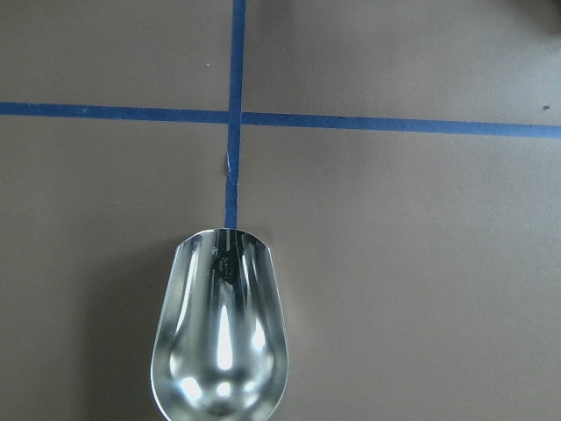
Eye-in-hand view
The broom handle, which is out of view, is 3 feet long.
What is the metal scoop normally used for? It is normally used for scooping up and moving loose, dry things such as ice, grain or flour.
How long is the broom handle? 3 feet
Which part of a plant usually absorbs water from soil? The roots
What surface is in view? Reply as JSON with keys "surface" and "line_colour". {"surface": "plain flat grey surface", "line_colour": "blue"}
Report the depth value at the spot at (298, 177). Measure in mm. 330
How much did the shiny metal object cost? I can't tell its price from the photo.
